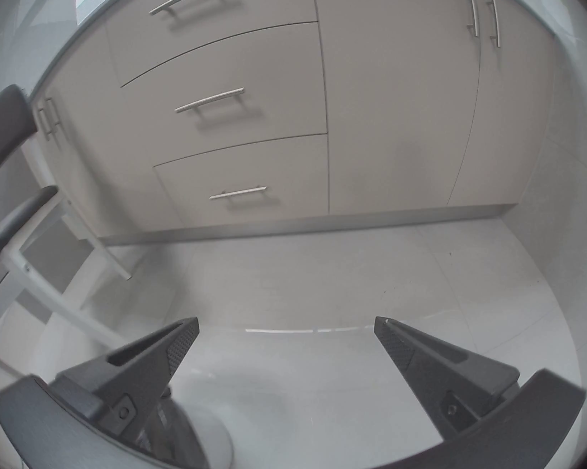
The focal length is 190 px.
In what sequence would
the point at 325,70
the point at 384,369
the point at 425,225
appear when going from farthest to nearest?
the point at 425,225 → the point at 384,369 → the point at 325,70

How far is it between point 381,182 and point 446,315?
14.67 inches

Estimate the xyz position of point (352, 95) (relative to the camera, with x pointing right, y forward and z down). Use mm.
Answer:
(118, 302, -269)

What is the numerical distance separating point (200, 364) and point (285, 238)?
44.6 cm

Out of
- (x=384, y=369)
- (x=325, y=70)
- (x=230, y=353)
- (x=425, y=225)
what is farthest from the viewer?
(x=425, y=225)

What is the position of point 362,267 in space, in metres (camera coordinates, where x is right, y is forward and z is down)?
(0.196, 0.512, 0.093)

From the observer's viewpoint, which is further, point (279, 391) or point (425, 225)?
point (425, 225)

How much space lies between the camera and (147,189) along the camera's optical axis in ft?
1.478

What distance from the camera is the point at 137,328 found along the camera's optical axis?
0.411 meters

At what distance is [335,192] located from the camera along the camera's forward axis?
0.461 m

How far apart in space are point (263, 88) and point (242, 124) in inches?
3.38

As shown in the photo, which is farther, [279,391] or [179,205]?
[179,205]

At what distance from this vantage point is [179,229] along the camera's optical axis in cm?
64.1

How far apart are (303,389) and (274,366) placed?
7.8 cm

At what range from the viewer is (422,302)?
0.405 m

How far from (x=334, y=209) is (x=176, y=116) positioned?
1.486 feet

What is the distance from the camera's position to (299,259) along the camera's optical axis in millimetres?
559

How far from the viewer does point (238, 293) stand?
49.1 cm

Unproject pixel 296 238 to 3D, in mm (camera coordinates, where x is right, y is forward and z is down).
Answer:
(10, 626, 13)

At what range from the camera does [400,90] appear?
0.282m

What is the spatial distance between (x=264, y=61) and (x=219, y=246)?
22.31 inches

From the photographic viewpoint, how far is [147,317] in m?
0.440
